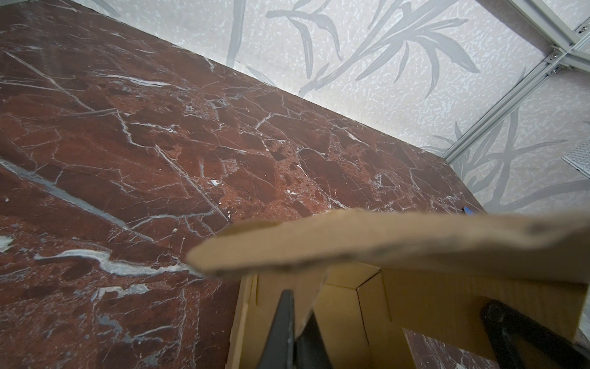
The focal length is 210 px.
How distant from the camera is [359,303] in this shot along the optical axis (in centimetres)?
24.6

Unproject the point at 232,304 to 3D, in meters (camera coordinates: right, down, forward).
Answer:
(-0.060, 0.107, 0.204)

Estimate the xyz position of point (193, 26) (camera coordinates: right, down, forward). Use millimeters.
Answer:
(-239, -347, 494)

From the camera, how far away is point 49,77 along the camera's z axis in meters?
0.282

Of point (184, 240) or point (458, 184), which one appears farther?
point (458, 184)

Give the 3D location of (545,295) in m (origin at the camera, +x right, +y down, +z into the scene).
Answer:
(0.144, 0.059, 0.121)

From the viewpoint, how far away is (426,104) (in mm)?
668

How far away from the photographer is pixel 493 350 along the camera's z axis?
0.426ft

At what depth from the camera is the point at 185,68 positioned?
1.432 feet

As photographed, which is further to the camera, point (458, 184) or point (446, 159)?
point (446, 159)

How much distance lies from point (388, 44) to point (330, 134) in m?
0.281

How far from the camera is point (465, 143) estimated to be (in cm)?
74.4

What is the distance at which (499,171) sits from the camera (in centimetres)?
65.4

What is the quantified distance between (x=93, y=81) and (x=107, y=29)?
18.1 centimetres

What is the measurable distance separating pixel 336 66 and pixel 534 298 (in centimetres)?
58.2

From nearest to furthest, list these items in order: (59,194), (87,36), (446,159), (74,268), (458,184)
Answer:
(74,268) < (59,194) < (87,36) < (458,184) < (446,159)

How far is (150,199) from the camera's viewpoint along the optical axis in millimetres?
235

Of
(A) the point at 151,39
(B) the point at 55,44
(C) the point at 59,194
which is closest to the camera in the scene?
(C) the point at 59,194

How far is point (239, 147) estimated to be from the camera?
1.144 ft

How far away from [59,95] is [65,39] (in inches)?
5.94

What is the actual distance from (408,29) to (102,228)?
70.3cm

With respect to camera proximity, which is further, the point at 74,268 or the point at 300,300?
the point at 74,268
